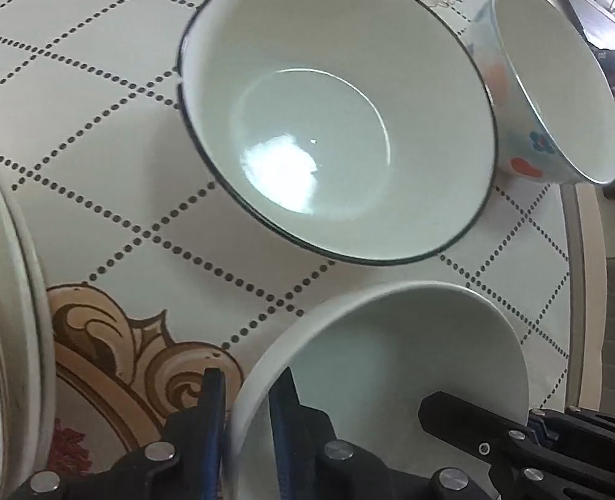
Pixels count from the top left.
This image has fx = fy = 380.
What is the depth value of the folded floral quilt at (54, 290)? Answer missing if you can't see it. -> missing
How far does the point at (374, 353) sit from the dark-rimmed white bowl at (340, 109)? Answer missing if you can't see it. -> 111 mm
